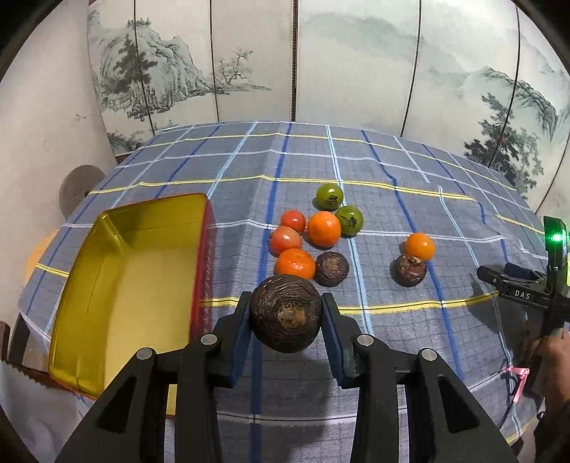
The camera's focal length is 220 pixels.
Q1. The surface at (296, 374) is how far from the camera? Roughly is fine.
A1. ~16 centimetres

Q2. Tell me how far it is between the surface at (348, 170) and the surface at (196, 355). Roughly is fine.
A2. ~39 centimetres

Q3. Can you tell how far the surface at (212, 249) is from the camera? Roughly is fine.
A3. ~23 centimetres

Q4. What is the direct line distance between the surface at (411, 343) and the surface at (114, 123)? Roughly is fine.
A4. ~186 centimetres

